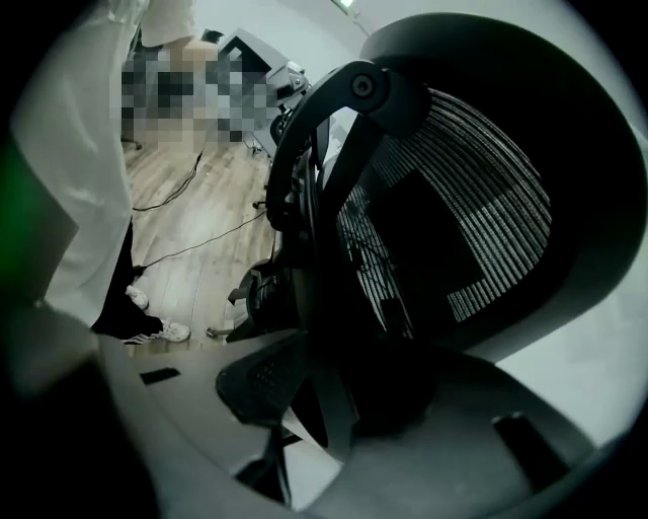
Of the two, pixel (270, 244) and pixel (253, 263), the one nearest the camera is pixel (253, 263).
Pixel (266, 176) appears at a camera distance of 6 feet.
